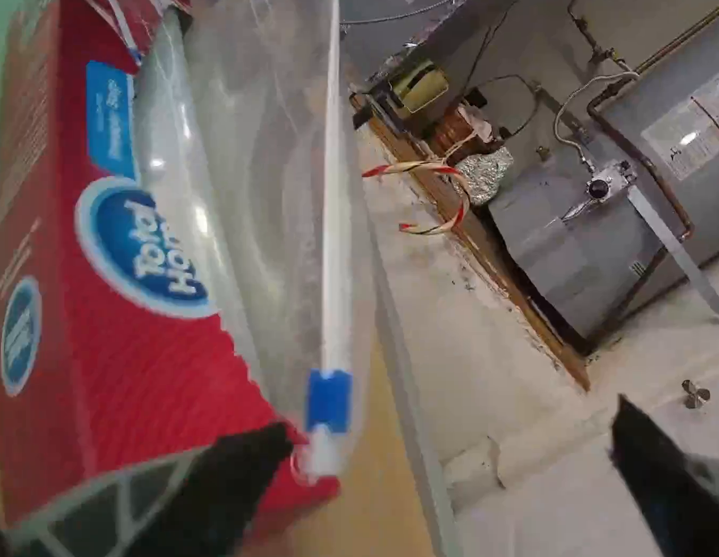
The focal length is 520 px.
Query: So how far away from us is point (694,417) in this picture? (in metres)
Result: 1.129 metres
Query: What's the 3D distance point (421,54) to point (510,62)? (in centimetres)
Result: 34.2 centimetres
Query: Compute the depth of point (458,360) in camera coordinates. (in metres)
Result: 1.546 metres
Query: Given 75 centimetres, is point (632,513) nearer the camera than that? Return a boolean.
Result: False
